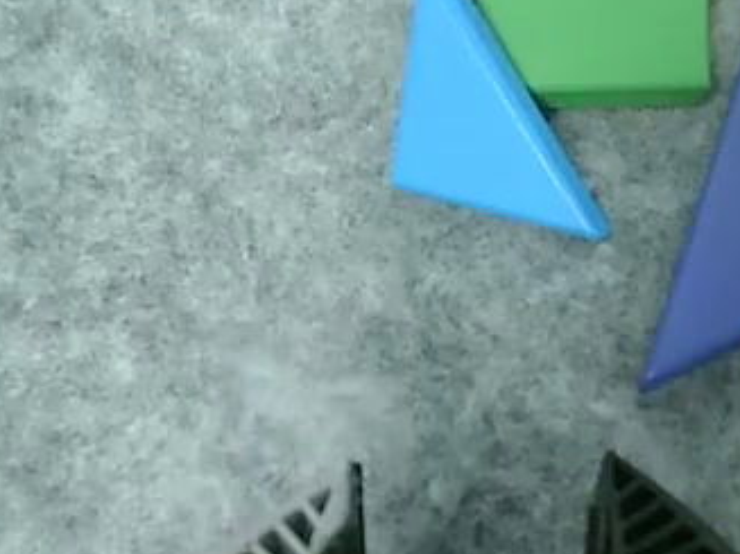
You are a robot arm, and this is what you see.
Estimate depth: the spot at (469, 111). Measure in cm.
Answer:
~15.3 cm.
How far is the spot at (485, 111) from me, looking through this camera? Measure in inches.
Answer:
~6.0 in.
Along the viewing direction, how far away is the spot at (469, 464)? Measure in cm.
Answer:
~14.8 cm.
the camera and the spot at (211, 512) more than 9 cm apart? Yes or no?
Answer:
Yes.
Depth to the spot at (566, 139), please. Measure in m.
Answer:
~0.162 m.
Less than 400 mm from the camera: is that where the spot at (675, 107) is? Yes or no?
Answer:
Yes.
